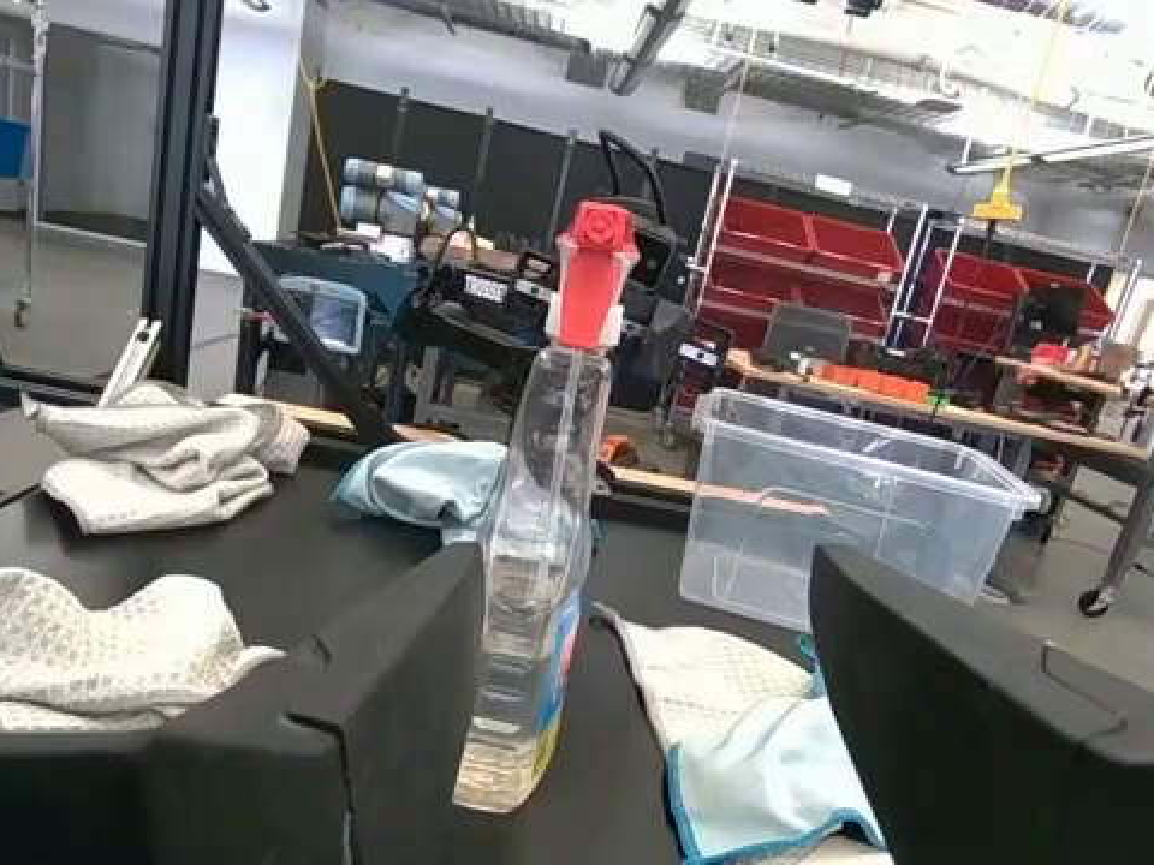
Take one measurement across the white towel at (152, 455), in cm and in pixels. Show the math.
True size ≈ 20.1 cm
Opposite edges: (49, 469), (307, 436)
Size in the image = sqrt((307 - 49)^2 + (469 - 436)^2) = 260 px
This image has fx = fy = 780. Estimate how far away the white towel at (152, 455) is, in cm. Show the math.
Depth = focal length * true size / size in the image = 780 * 20.1 / 260 = 60.3 cm
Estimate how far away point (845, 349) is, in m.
4.14
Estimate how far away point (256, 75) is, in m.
4.55
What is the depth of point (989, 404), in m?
3.65
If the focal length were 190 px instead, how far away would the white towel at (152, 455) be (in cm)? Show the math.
Depth = focal length * true size / size in the image = 190 * 20.1 / 260 = 14.7 cm
